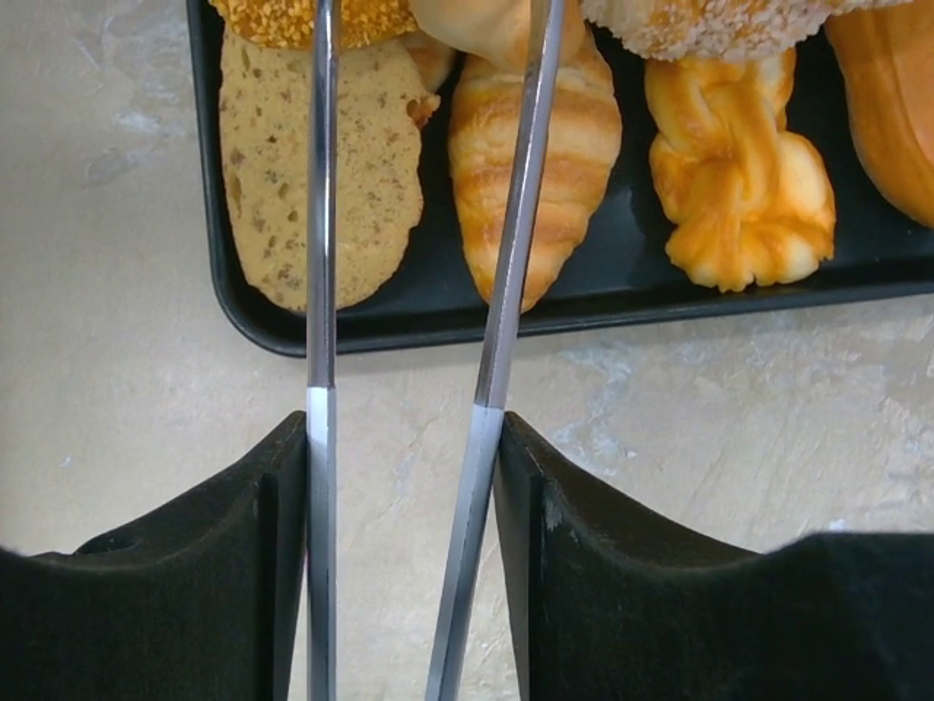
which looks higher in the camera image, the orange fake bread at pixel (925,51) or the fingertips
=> the orange fake bread at pixel (925,51)
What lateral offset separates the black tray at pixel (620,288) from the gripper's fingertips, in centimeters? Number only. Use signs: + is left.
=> -9.1
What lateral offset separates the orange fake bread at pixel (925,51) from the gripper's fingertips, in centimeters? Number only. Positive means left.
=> -19.2
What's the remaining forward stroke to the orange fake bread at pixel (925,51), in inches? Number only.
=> 5.9
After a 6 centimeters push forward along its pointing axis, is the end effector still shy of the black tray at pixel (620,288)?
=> yep
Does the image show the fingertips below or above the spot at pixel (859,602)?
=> above
